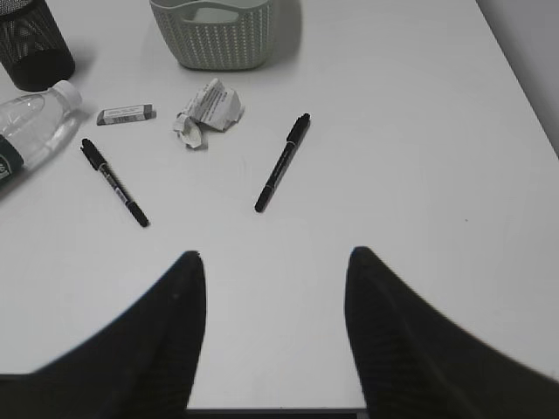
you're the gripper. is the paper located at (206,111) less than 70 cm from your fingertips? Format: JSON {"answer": true}
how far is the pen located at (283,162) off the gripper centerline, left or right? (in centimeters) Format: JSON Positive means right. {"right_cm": 1.2}
